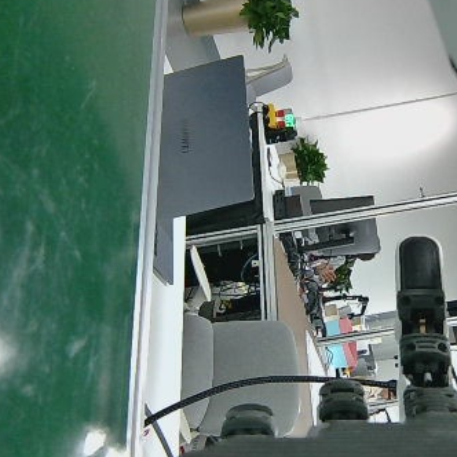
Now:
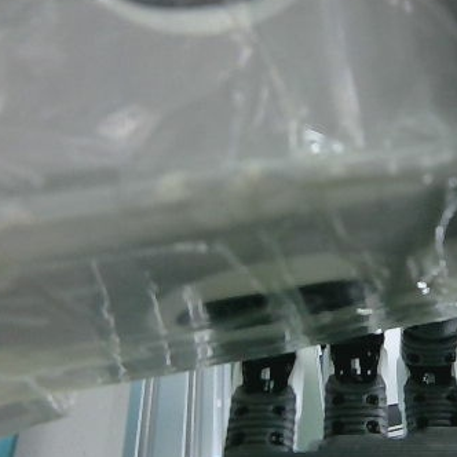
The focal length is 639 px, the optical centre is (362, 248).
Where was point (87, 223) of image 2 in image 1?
out of view
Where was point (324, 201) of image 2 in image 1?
out of view
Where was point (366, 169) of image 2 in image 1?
out of view
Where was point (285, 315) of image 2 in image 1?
out of view
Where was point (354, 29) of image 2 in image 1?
out of view
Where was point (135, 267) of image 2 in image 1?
out of view
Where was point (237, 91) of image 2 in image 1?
out of view
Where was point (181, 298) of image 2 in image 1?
out of view
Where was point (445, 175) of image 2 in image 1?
out of view
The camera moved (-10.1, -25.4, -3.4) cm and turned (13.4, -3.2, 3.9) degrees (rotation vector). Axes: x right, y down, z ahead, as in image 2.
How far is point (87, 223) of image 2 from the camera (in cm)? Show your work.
Match in image 1: out of view, so can't triangulate
Depth by eye ≈ 12.6 cm
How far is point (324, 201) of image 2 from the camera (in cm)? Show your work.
Match in image 1: out of view, so can't triangulate
Depth by eye ≈ 13.2 cm
